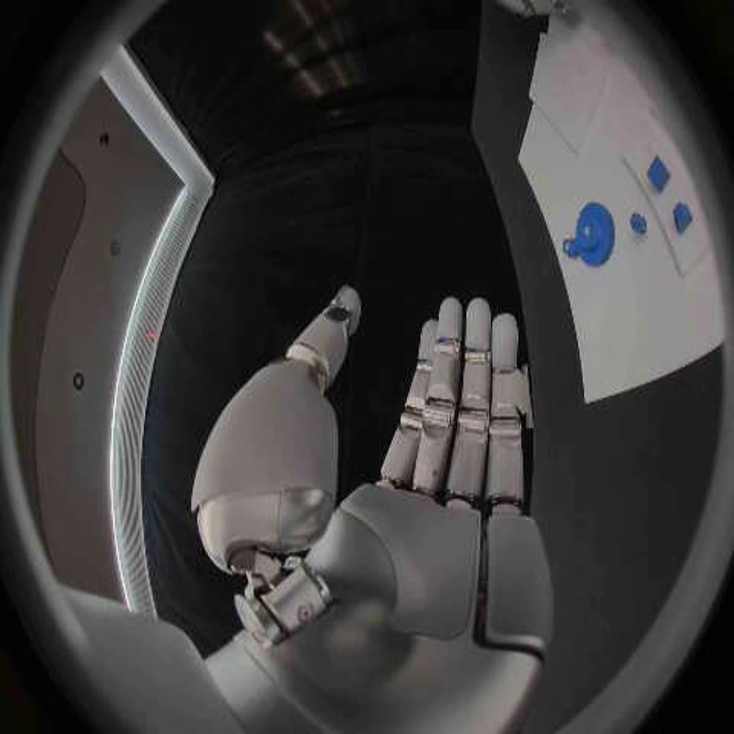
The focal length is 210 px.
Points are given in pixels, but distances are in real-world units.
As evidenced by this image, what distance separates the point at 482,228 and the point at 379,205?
308 millimetres

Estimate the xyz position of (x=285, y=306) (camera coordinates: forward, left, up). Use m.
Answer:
(0.585, 0.255, 0.143)

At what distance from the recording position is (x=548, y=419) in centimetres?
27.7

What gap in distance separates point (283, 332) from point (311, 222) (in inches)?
13.24

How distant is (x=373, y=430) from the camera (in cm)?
48.5

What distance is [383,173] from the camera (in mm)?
606

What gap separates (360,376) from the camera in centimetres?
51.3

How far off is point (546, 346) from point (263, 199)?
3.739 feet

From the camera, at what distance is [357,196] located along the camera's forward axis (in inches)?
24.13

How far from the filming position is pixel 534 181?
234mm

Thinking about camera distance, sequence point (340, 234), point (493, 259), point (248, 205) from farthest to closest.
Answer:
point (248, 205) > point (340, 234) > point (493, 259)

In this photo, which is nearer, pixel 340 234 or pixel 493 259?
pixel 493 259

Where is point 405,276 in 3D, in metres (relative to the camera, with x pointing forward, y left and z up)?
(0.488, -0.086, 0.176)

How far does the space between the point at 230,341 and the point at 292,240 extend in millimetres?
356

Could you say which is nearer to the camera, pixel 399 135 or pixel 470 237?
pixel 470 237

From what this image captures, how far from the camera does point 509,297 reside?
39.0cm

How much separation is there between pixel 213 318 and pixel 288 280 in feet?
1.264

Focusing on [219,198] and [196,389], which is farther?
[219,198]

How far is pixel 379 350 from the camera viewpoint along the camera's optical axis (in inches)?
18.79

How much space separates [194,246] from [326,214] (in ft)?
3.422

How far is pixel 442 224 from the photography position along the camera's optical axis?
487 mm

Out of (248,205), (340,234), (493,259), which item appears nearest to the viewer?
(493,259)

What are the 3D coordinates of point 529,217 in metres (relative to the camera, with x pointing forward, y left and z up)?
(0.291, -0.304, 0.226)
